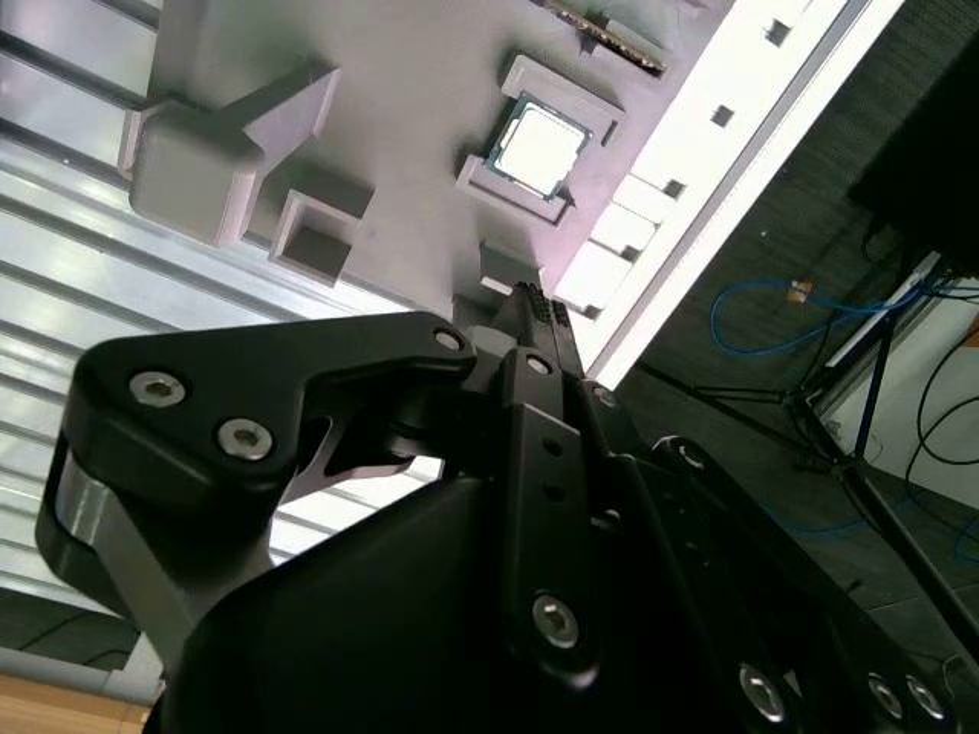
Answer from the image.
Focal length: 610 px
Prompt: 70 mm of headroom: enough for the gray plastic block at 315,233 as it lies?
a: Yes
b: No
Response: a

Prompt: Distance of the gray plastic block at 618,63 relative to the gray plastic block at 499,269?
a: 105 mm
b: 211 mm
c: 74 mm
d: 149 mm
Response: a

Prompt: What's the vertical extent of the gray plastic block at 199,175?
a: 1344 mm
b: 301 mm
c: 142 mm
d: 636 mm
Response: c

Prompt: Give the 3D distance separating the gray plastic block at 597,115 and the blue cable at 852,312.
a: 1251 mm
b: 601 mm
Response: a

